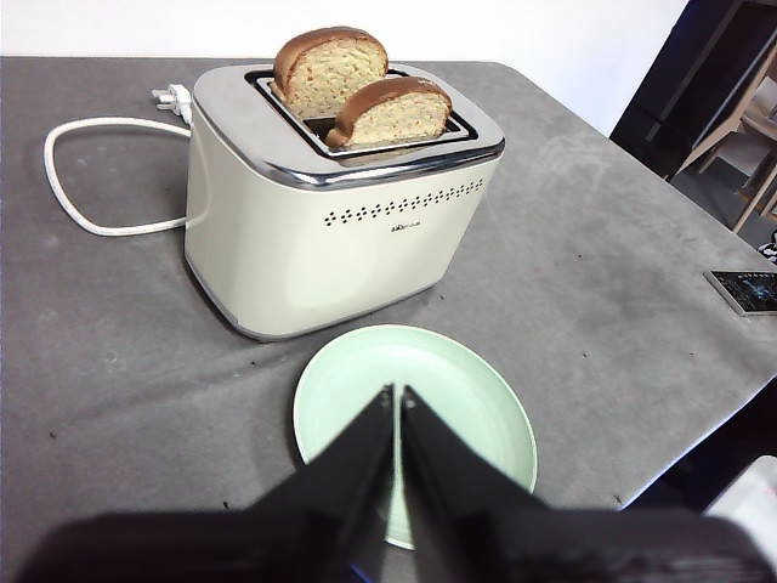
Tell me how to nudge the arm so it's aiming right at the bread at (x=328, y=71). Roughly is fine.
2 in to the left, then 3 in up
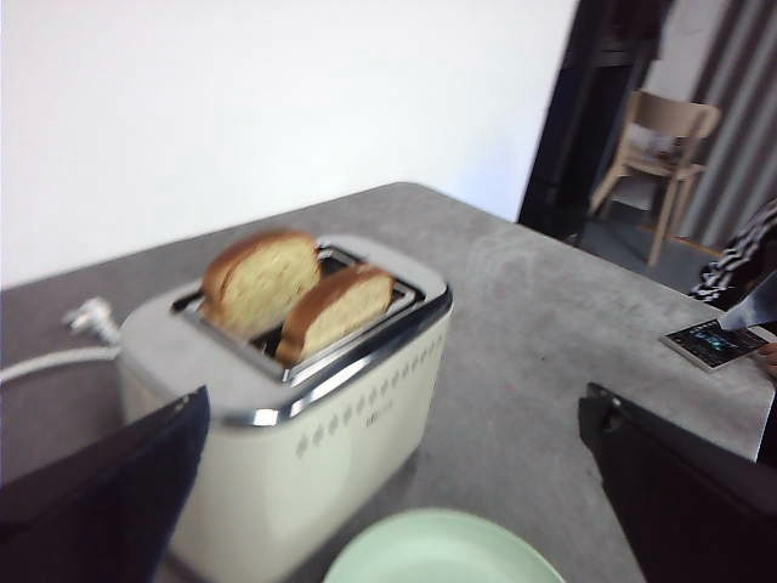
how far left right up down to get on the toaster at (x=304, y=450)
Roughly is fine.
2 in to the left, then 6 in down
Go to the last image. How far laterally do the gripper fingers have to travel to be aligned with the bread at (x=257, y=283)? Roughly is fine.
4 in to the left
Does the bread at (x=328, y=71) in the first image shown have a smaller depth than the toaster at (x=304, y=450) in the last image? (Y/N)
N
